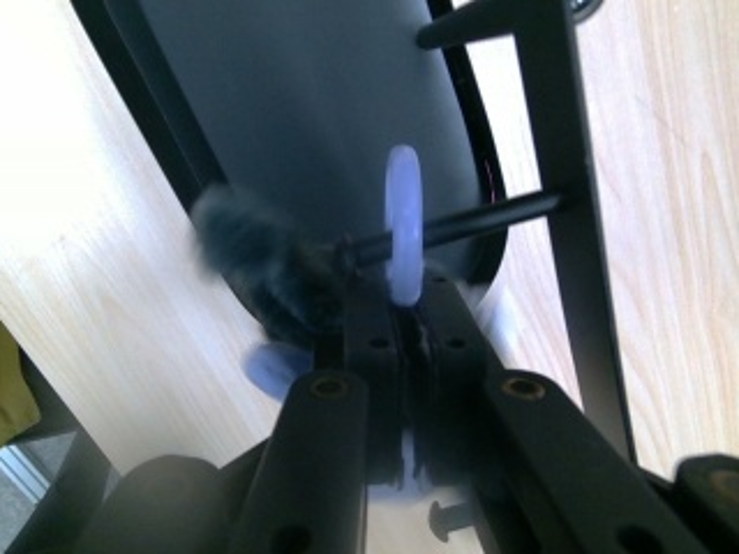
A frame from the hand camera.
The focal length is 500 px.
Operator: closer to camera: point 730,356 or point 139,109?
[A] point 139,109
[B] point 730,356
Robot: A
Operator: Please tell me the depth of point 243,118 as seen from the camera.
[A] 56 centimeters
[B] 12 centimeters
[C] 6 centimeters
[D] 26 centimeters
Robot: D
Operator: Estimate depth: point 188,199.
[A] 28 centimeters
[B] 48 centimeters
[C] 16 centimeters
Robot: A
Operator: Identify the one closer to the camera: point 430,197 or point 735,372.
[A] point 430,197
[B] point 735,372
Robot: A
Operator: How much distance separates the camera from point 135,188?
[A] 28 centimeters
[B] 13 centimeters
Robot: A
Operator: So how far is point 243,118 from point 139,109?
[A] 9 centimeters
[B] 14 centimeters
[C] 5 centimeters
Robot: C
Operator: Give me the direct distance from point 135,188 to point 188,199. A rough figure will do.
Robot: 3 centimeters.
